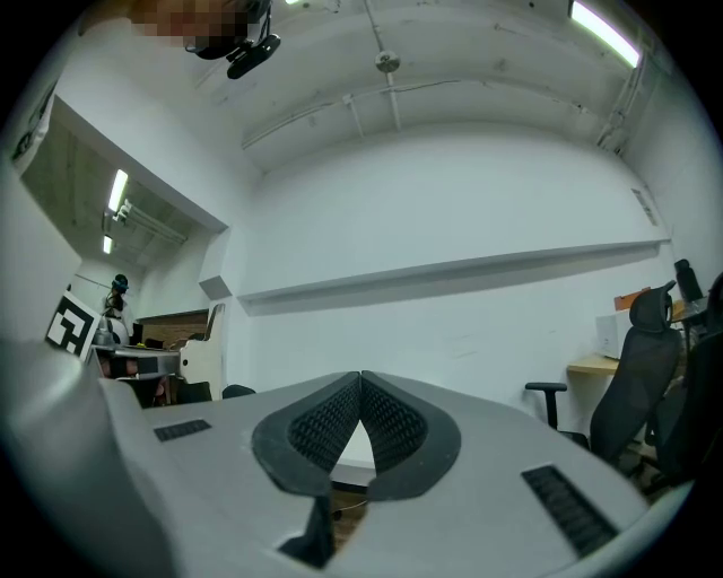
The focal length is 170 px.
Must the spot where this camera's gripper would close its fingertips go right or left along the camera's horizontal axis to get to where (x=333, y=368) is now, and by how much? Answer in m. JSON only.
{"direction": "left", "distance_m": 0.169}

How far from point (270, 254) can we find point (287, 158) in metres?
1.38

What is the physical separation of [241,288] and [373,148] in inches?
69.13

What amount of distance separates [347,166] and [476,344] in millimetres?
1716

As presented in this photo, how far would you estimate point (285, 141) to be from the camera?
146.5 cm

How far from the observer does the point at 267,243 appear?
1328mm

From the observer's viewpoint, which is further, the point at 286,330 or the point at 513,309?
the point at 286,330

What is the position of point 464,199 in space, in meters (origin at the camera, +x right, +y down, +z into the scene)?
(0.686, -0.589, 0.947)

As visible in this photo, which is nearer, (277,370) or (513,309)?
(513,309)

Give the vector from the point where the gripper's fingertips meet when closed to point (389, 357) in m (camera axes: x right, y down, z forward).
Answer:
(0.175, 0.360, 0.860)

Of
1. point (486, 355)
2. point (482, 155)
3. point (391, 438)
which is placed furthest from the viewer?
point (482, 155)

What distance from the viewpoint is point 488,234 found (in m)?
0.84

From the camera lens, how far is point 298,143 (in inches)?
59.87

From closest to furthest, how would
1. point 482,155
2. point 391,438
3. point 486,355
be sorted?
1. point 391,438
2. point 486,355
3. point 482,155

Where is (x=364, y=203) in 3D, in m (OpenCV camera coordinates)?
(0.024, -0.610, 1.151)

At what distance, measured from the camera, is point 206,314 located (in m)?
1.47

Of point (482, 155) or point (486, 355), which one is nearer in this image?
point (486, 355)

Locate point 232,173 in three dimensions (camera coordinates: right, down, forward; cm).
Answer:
(-138.9, -124.3, 136.4)

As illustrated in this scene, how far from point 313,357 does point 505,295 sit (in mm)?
1308

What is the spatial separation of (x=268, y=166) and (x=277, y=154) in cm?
22.9

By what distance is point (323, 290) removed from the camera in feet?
3.97

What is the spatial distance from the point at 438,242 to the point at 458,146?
1072 millimetres

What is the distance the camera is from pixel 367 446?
77.6cm

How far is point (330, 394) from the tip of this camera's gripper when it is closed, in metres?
0.03

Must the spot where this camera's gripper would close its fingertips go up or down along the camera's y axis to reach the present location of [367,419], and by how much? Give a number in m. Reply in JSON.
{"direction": "down", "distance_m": 0.030}

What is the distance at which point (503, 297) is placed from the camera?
2.835 ft

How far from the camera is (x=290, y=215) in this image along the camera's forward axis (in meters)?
1.35
